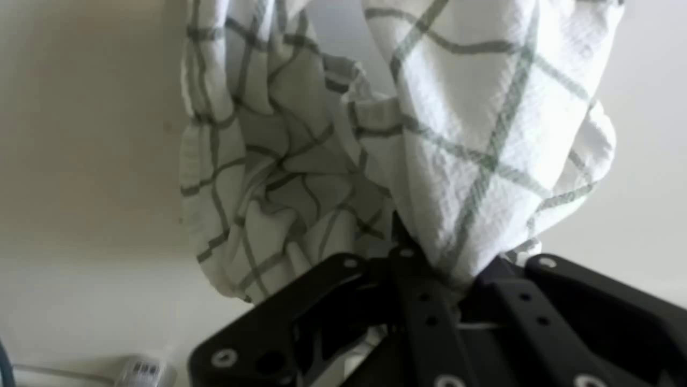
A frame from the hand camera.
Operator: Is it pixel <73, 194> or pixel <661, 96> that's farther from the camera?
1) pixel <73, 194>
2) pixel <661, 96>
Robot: 1)
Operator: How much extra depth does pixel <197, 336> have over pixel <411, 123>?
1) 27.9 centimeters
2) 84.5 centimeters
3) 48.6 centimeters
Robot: 1)
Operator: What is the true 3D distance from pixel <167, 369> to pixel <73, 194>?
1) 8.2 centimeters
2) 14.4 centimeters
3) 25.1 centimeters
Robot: 3)
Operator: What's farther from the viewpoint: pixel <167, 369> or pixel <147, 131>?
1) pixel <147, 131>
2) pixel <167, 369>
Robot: 2)
